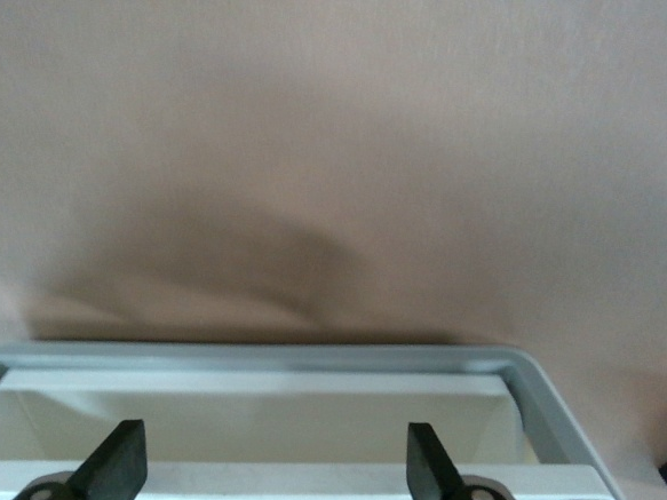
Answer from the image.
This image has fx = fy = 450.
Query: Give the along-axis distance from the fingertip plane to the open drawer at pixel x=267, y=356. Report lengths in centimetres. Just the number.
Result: 5.9
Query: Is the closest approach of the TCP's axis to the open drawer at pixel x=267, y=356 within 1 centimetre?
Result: No
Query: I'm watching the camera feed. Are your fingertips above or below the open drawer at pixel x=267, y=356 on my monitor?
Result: Below
